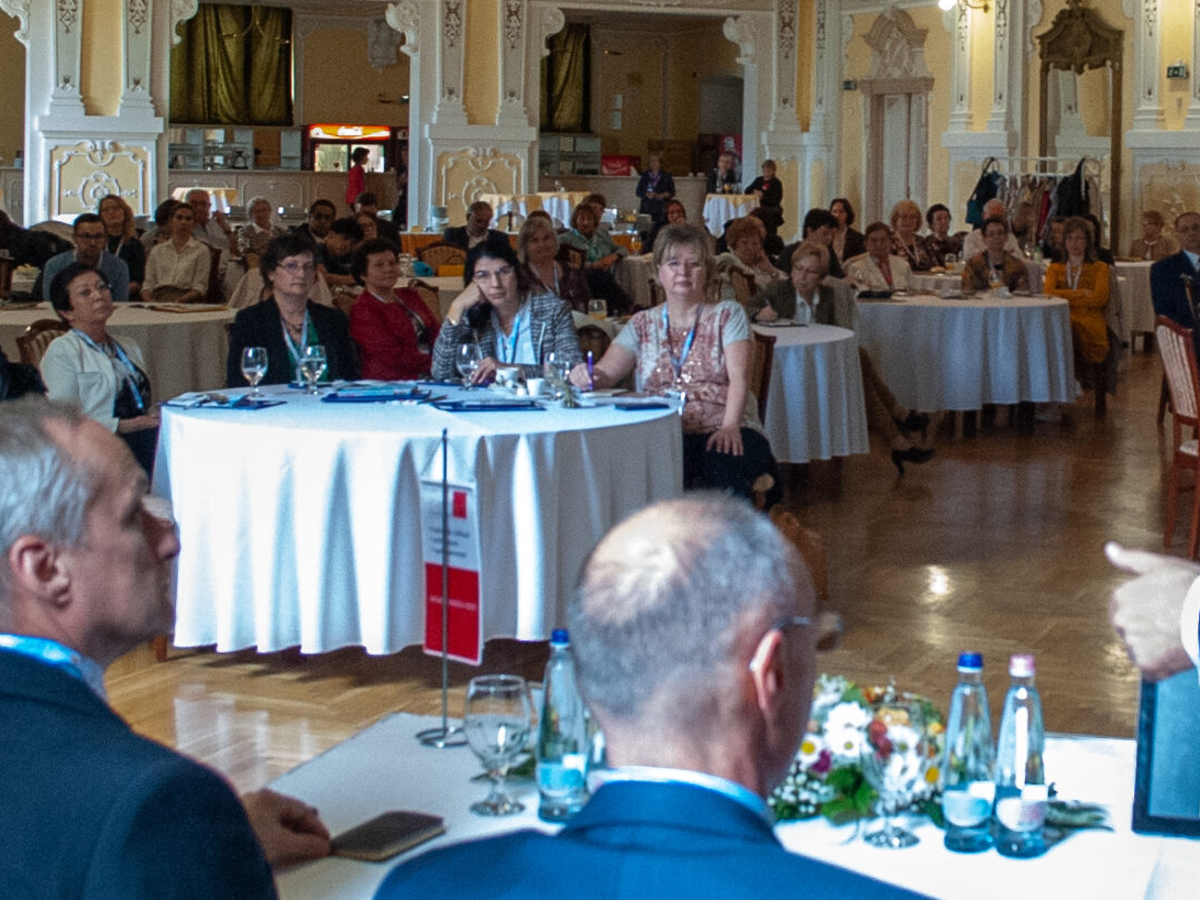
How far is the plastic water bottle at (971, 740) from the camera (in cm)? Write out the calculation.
Edge pixels: (974, 652), (963, 853)
Actual size ≈ 25.0 cm
Size in pixels = √((974 − 963)² + (853 − 652)²) = 201 px
Focal length ≈ 1960 px
Distance from the camera = focal length × actual size / size in pixels = 1960 × 25.0 / 201 = 243.8 cm
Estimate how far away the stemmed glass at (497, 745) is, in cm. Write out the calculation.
Edge pixels: (499, 673), (499, 816)
Actual size ≈ 19.6 cm
Size in pixels = 816 − 673 = 143 px
Distance from the camera = focal length × actual size / size in pixels = 1960 × 19.6 / 143 = 268.6 cm
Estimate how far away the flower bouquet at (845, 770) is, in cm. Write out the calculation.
Edge pixels: (797, 751), (938, 787)
Actual size ≈ 18.3 cm
Size in pixels = √((938 − 797)² + (787 − 751)²) = 146 px
Distance from the camera = focal length × actual size / size in pixels = 1960 × 18.3 / 146 = 245.7 cm
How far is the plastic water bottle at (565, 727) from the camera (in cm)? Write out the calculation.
Edge pixels: (565, 630), (564, 822)
Actual size ≈ 24.2 cm
Size in pixels = √((565 − 564)² + (822 − 630)²) = 192 px
Distance from the camera = focal length × actual size / size in pixels = 1960 × 24.2 / 192 = 247.0 cm
